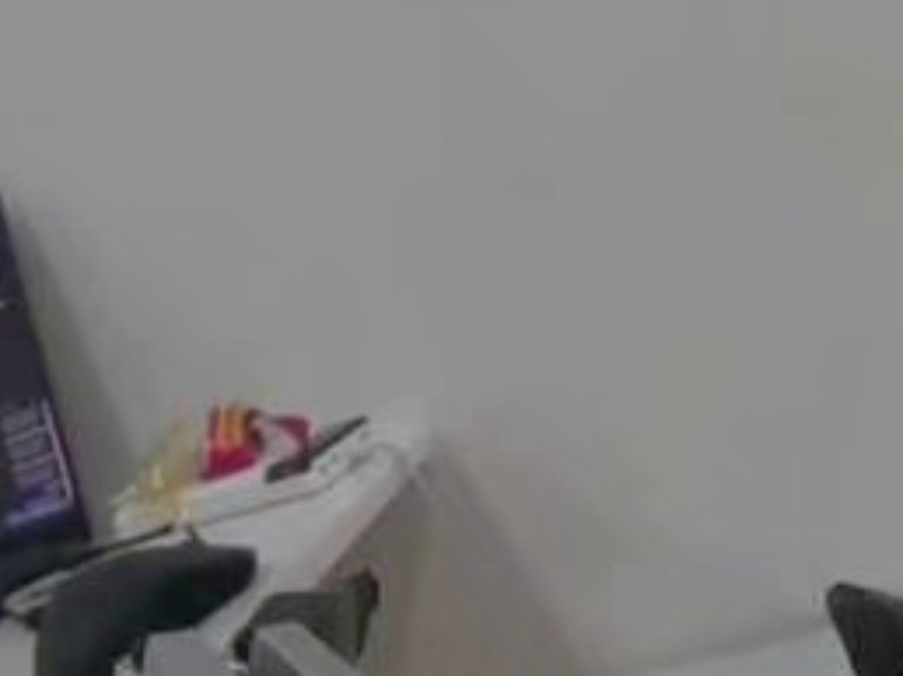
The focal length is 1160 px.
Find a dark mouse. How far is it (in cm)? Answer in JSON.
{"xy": [148, 590], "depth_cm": 51.2}
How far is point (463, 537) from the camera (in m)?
0.77
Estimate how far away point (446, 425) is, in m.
0.76
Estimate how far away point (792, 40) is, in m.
0.67
